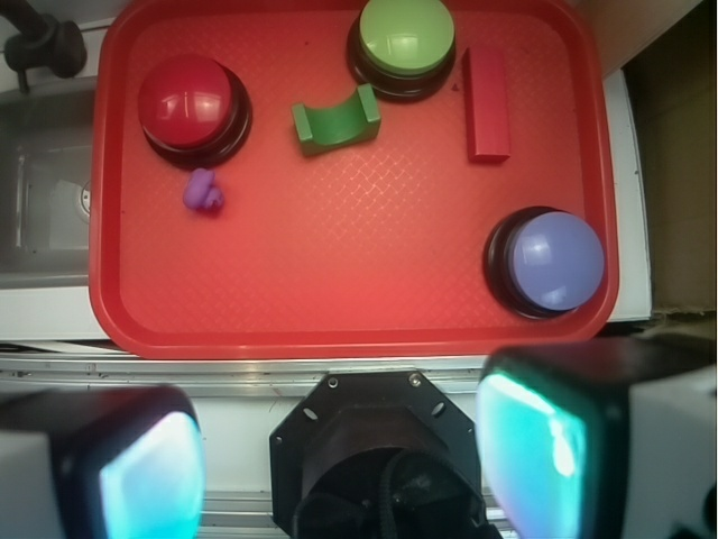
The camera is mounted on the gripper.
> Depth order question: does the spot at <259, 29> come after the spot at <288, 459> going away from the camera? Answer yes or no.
yes
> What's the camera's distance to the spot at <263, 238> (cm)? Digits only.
28.4
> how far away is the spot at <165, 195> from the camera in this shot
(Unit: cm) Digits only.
28.3
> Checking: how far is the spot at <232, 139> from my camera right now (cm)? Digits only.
27.6
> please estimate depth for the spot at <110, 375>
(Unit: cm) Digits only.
27.5
